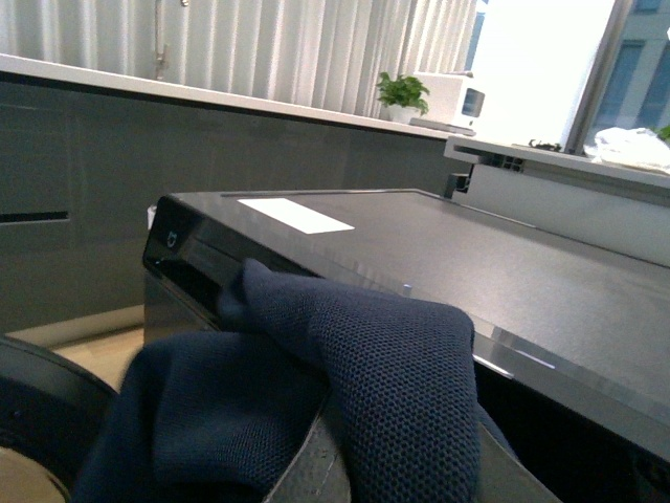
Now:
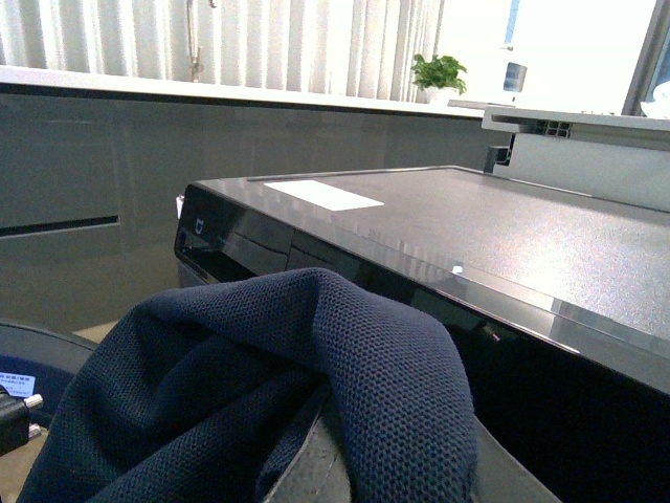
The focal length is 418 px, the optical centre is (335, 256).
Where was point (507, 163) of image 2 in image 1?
[465, 191]
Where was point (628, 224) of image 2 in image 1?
[570, 259]
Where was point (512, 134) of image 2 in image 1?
[471, 164]
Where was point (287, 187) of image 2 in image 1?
[262, 205]
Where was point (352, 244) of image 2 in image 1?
[328, 271]
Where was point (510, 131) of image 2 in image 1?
[470, 161]
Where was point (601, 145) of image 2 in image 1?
[549, 182]
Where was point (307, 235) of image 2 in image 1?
[284, 259]
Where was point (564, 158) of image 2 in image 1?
[516, 191]
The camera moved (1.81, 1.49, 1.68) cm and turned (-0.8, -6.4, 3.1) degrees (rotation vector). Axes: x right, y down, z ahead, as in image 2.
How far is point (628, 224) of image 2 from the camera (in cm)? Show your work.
Same point in image 1: (570, 259)
Lens distortion: small
Without the rotation = (570, 259) rotated by (0.8, 6.4, -3.1) degrees = (636, 238)
Parallax in y = 238 - 224 = 14 px
Pixels from centre = 238 - 256 = -18 px
Depth = (focal length · move down - pixels from centre · move ahead) / parallax = (418 · 1.49 - (-18) · 1.68) / 14 = (622.82 - (-30.24)) / 14 = 653.06 / 14 = 46.6 cm
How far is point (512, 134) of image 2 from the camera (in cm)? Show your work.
Same point in image 1: (471, 164)
Lens distortion: small
Without the rotation = (471, 164) rotated by (0.8, 6.4, -3.1) degrees = (520, 145)
Parallax in y = 145 - 134 = 11 px
Pixels from centre = 145 - 256 = -111 px
Depth = (focal length · move down - pixels from centre · move ahead) / parallax = (418 · 1.49 - (-111) · 1.68) / 11 = (622.82 - (-186.48)) / 11 = 809.3 / 11 = 73.6 cm
